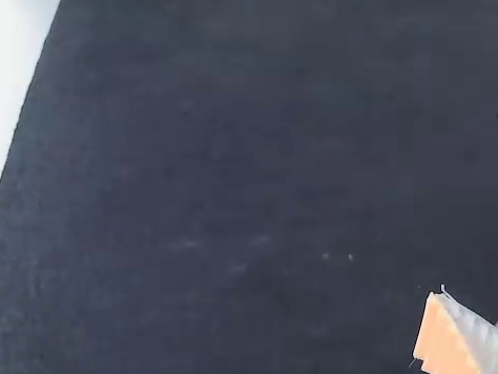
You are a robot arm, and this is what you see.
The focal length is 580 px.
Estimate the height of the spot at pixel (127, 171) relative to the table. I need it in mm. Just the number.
0
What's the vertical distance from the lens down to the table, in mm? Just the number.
366
